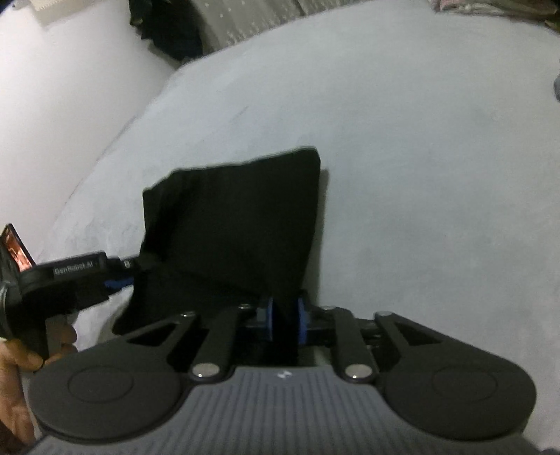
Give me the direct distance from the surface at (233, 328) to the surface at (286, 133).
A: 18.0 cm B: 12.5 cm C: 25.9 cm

C

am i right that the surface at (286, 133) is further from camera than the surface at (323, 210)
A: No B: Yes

B

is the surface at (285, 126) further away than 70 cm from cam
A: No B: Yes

A

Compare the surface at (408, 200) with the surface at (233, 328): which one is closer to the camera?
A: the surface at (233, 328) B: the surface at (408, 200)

A

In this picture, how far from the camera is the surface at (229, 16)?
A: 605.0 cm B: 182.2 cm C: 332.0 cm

B

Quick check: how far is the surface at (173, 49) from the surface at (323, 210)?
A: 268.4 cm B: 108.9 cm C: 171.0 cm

A

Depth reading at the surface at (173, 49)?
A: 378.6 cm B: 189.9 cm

B

